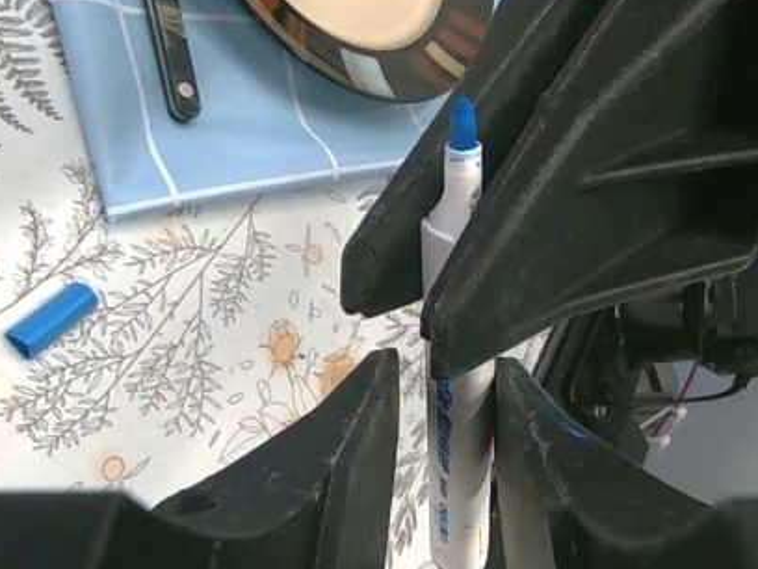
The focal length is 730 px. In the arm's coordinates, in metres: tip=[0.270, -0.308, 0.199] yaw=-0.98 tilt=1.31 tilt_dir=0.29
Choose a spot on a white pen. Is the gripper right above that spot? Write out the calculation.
White pen: at (457, 402)
Spot straight below the gripper: (82, 424)
Offset right in the image ~ -0.012 m (measured in the arm's xy plane; from this camera angle, the point appears right of the landing spot)
Offset up in the image ~ -0.010 m (measured in the arm's xy plane; from this camera angle, the point appears above the landing spot)
Image right, in the arm's axes = (cos(yaw), sin(yaw)) = (cos(-0.98), sin(-0.98)) = (0.557, -0.830)
Image up, in the arm's axes = (-sin(yaw), cos(yaw)) = (0.830, 0.557)
Move = offset right * image right + offset up * image up = -0.012 * (0.557, -0.830) + (-0.010) * (0.830, 0.557) = (-0.015, 0.004) m
Target = tip + move = (0.270, -0.308) + (-0.015, 0.004) = (0.255, -0.304) m
Distance to move = sqrt((-0.015)**2 + 0.004**2) = 0.016 m
Lined up (within 0.02 m)? 0.016 < 0.02, so yes
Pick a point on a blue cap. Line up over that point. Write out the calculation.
Blue cap: at (65, 309)
Spot straight below the gripper: (82, 424)
Offset right in the image ~ -0.015 m
Offset up in the image ~ 0.038 m
Image right, in the arm's axes = (cos(yaw), sin(yaw)) = (cos(-0.98), sin(-0.98)) = (0.557, -0.830)
Image up, in the arm's axes = (-sin(yaw), cos(yaw)) = (0.830, 0.557)
Move = offset right * image right + offset up * image up = -0.015 * (0.557, -0.830) + 0.038 * (0.830, 0.557) = (0.023, 0.034) m
Target = tip + move = (0.270, -0.308) + (0.023, 0.034) = (0.293, -0.274) m
Distance to move = sqrt(0.023**2 + 0.034**2) = 0.041 m
Lined up to begin with (within 0.02 m)? 0.041 >= 0.02, so no
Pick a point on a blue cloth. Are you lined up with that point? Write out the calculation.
Blue cloth: at (275, 125)
Spot straight below the gripper: (82, 424)
Offset right in the image ~ 0.062 m
Offset up in the image ~ 0.143 m
Image right, in the arm's axes = (cos(yaw), sin(yaw)) = (cos(-0.98), sin(-0.98)) = (0.557, -0.830)
Image up, in the arm's axes = (-sin(yaw), cos(yaw)) = (0.830, 0.557)
Move = offset right * image right + offset up * image up = 0.062 * (0.557, -0.830) + 0.143 * (0.830, 0.557) = (0.153, 0.028) m
Target = tip + move = (0.270, -0.308) + (0.153, 0.028) = (0.423, -0.280) m
Distance to move = sqrt(0.153**2 + 0.028**2) = 0.156 m
Lined up (within 0.02 m)? 0.156 >= 0.02, so no
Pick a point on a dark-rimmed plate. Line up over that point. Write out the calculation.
Dark-rimmed plate: at (417, 69)
Spot straight below the gripper: (82, 424)
Offset right in the image ~ 0.135 m
Offset up in the image ~ 0.200 m
Image right, in the arm's axes = (cos(yaw), sin(yaw)) = (cos(-0.98), sin(-0.98)) = (0.557, -0.830)
Image up, in the arm's axes = (-sin(yaw), cos(yaw)) = (0.830, 0.557)
Move = offset right * image right + offset up * image up = 0.135 * (0.557, -0.830) + 0.200 * (0.830, 0.557) = (0.241, -0.001) m
Target = tip + move = (0.270, -0.308) + (0.241, -0.001) = (0.511, -0.309) m
Distance to move = sqrt(0.241**2 + (-0.001)**2) = 0.241 m
Lined up to begin with (within 0.02 m)? 0.241 >= 0.02, so no
